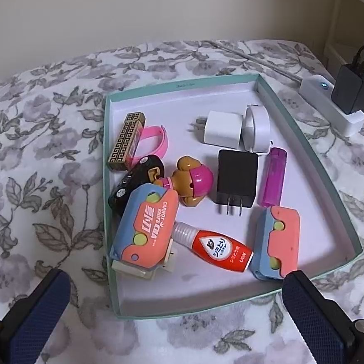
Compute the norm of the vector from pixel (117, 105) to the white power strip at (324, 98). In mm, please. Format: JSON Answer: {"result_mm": 306}
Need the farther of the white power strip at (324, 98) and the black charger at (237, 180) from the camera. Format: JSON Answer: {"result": "white power strip"}
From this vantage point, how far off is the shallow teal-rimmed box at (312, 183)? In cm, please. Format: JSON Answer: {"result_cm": 27}
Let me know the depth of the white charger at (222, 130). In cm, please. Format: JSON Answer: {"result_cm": 29}
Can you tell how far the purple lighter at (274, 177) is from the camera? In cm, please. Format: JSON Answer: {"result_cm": 26}
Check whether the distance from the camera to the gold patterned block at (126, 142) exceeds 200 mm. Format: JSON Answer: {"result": true}
